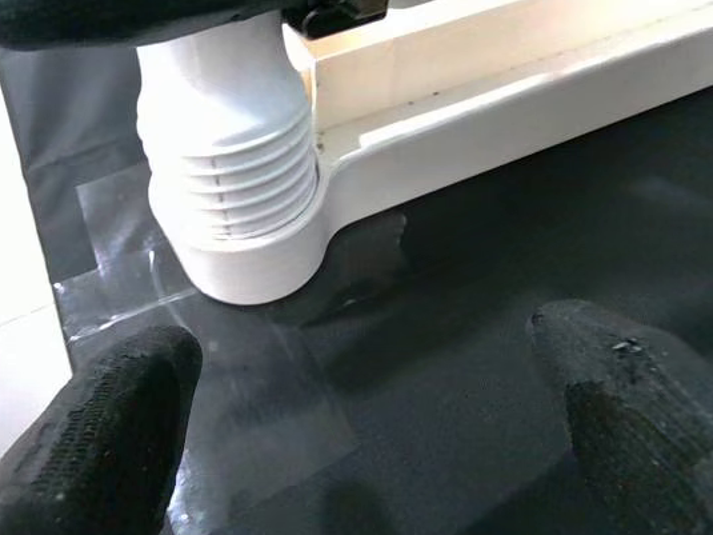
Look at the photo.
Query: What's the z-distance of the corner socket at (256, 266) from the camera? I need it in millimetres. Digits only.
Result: 191
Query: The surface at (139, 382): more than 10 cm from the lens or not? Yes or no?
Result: No.
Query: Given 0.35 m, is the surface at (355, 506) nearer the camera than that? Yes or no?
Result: Yes.
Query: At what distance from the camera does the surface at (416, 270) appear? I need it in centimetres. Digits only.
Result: 21.2
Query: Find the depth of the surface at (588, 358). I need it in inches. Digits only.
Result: 3.2
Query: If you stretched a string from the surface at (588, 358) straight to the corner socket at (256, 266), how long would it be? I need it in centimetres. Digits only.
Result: 13.0
